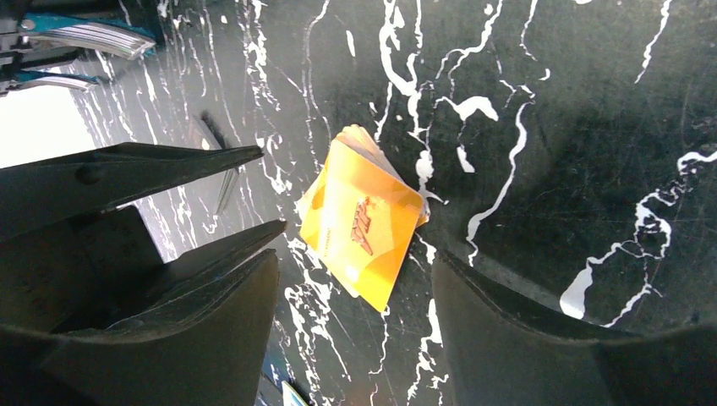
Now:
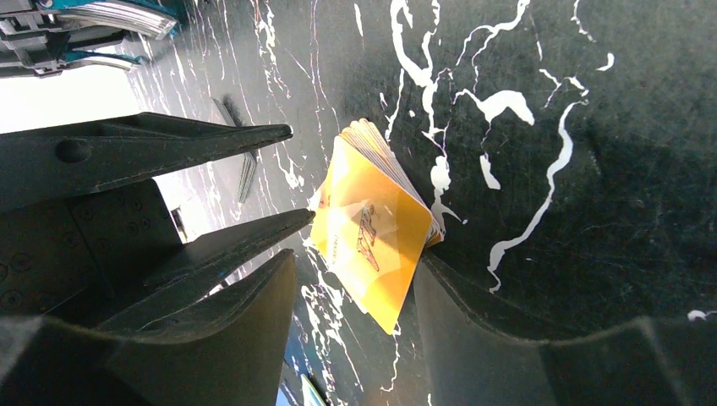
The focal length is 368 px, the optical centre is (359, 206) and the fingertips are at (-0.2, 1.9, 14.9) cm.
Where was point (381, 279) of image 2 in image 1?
[375, 261]
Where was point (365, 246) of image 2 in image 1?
[359, 234]
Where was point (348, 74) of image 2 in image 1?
[340, 88]
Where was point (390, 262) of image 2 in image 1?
[383, 245]
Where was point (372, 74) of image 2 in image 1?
[363, 87]
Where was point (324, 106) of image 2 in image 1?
[315, 115]
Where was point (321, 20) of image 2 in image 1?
[315, 43]
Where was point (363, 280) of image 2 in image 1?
[356, 266]
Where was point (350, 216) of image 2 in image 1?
[345, 209]
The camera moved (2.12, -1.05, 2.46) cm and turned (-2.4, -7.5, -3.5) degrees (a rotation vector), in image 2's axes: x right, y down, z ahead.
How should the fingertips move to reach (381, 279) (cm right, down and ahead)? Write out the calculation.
Match in image 1: (375, 261)
Lens distortion: small
With the camera's turn undone = (375, 261) rotated by (2.4, 7.5, 3.5) degrees = (421, 248)
Shift in x = 421 - 381 = 40 px
Pixels from centre = 421 - 359 = 62 px
Depth = (focal length * move right - pixels from centre * move ahead) / shift = (368 * 2.12 - 62 * 2.46) / 40 = (780.16 - 152.52) / 40 = 627.64 / 40 = 15.7 cm
Right of the camera = (x - centre x) * depth / focal length = (381 - 359) * 15.7 / 368 = 0.9 cm
Down from the camera = (y - centre y) * depth / focal length = (279 - 206) * 15.7 / 368 = 3.1 cm
From the fingertips = (right, down, depth) - fingertips = (0.9, 3.1, 15.7) - (-0.2, 1.9, 14.9) = (1.1, 1.2, 0.8) cm
Between the fingers? maybe
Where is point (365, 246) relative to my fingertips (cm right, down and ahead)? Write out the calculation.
Match in image 1: (359, 234)
Lens distortion: small
With the camera's turn undone = (359, 234) rotated by (2.4, 7.5, 3.5) degrees = (406, 220)
Shift in x = 406 - 365 = 41 px
Pixels from centre = 406 - 359 = 47 px
Depth = (focal length * move right - pixels from centre * move ahead) / shift = (368 * 2.12 - 47 * 2.46) / 41 = (780.16 - 115.62) / 41 = 664.54 / 41 = 16.2 cm
Right of the camera = (x - centre x) * depth / focal length = (365 - 359) * 16.2 / 368 = 0.3 cm
Down from the camera = (y - centre y) * depth / focal length = (246 - 206) * 16.2 / 368 = 1.8 cm
From the fingertips = (right, down, depth) - fingertips = (0.3, 1.8, 16.2) - (-0.2, 1.9, 14.9) = (0.5, -0.1, 1.3) cm
Between the fingers? maybe
